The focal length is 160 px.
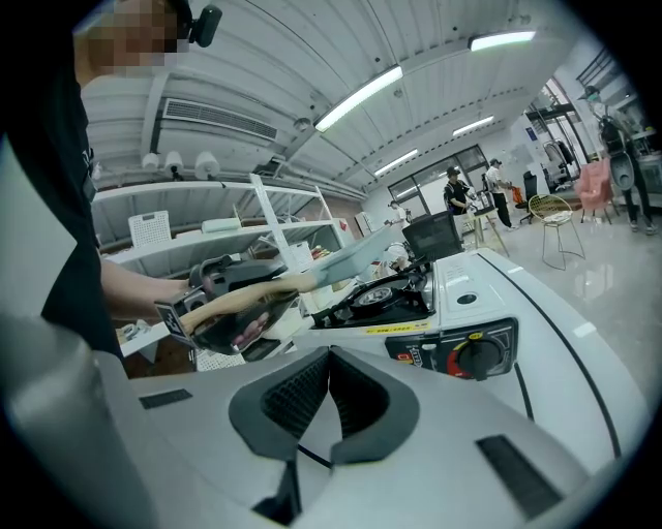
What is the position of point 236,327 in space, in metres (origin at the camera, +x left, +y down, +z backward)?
(0.112, 0.073, -0.159)

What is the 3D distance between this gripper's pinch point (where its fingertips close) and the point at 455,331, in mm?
122

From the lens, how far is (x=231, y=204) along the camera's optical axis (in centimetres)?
124.3

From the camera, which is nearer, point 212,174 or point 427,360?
point 427,360

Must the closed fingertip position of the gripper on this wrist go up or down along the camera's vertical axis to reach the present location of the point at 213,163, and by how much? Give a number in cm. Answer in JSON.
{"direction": "up", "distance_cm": 85.1}

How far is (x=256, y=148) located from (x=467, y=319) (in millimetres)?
2174

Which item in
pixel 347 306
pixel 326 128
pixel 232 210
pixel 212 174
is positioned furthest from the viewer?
pixel 326 128

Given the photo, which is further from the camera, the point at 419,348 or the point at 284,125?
the point at 284,125

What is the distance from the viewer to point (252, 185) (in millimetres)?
1168

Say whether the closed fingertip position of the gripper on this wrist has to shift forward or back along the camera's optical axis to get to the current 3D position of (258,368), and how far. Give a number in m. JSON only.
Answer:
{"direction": "back", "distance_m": 0.036}

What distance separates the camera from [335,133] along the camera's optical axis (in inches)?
84.78

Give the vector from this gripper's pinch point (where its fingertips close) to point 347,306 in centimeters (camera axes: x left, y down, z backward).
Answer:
(-3.7, 2.8, -19.0)

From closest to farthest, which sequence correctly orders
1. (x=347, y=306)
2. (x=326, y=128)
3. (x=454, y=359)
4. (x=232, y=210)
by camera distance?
(x=454, y=359), (x=347, y=306), (x=232, y=210), (x=326, y=128)

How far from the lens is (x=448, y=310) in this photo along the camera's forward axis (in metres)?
0.144

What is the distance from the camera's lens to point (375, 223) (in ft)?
14.552

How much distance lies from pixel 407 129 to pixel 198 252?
4.137 meters

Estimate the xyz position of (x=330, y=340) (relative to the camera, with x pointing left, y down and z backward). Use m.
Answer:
(0.002, 0.115, -0.223)

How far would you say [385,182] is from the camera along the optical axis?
4.339 meters

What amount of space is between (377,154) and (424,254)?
296.2cm

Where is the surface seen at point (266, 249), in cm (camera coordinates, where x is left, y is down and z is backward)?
(76.0, -18.0, -172.9)

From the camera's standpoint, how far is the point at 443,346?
4.73 inches

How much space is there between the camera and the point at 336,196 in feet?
12.616

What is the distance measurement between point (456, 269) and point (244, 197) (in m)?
1.614

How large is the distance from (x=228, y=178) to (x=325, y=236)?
1.486 metres

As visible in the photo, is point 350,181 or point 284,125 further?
point 350,181

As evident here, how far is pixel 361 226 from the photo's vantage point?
13.553ft

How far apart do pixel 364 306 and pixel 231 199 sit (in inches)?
58.23
